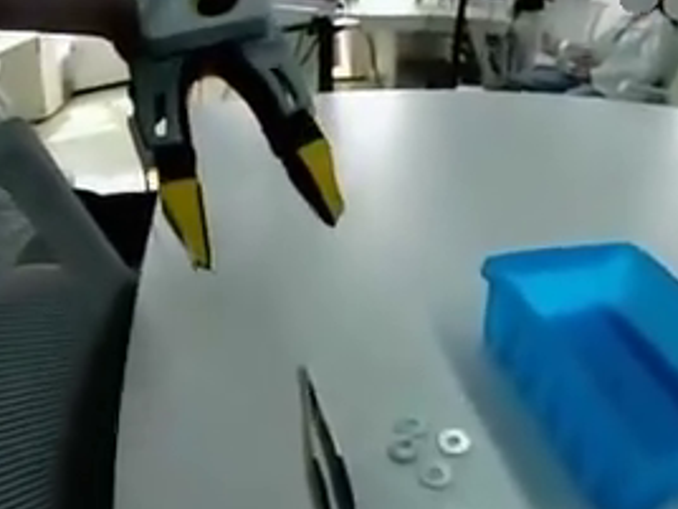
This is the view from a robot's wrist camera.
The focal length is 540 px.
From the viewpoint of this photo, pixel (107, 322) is 351 millimetres away.
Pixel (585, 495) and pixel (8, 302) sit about 328 millimetres from each other.
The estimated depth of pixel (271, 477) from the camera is 238 millimetres.
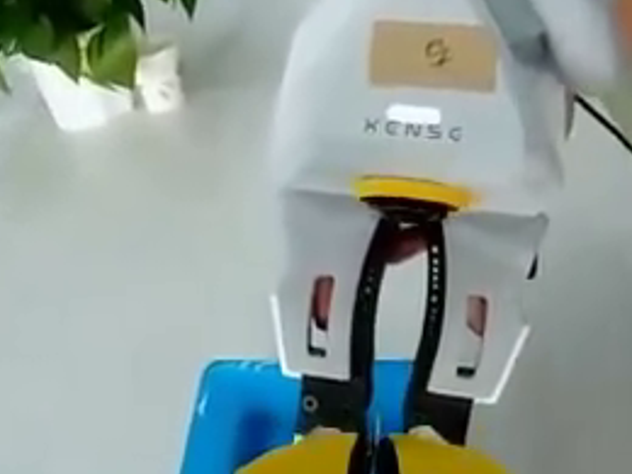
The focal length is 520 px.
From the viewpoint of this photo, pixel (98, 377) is 323 millimetres away.
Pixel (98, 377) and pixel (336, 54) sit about 303 millimetres from each other.
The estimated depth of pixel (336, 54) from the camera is 101 millimetres.
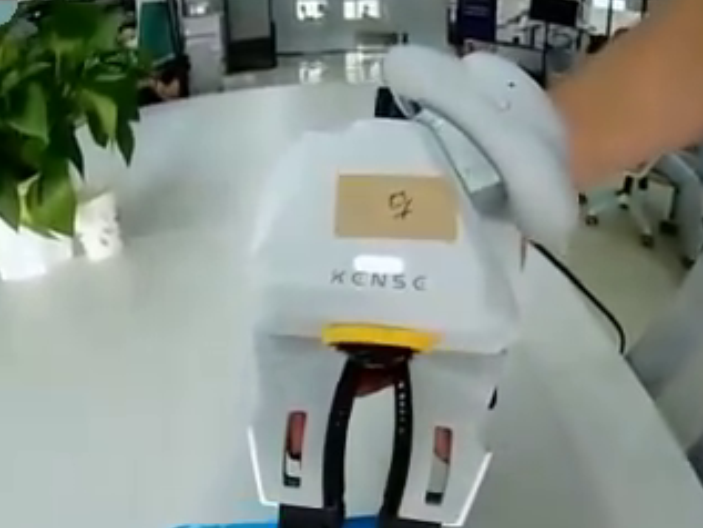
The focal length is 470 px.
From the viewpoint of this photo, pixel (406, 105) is 122 millimetres away.
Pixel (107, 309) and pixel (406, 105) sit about 408 millimetres from each other.
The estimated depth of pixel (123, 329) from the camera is 397 millimetres.
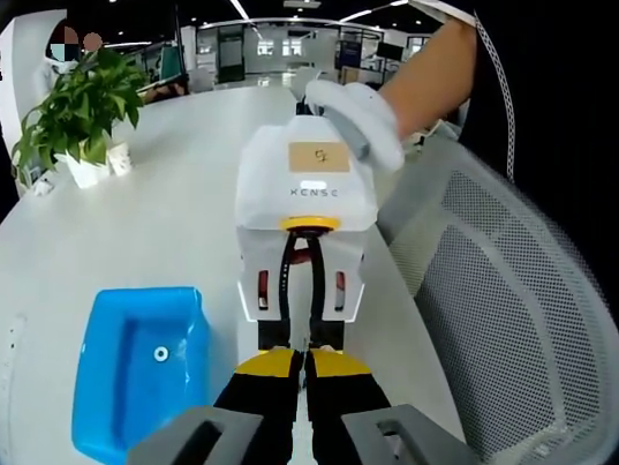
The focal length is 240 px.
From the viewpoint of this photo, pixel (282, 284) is 158 millimetres away.
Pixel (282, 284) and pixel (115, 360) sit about 200 millimetres from each other.
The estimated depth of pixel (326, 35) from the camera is 3808 millimetres.
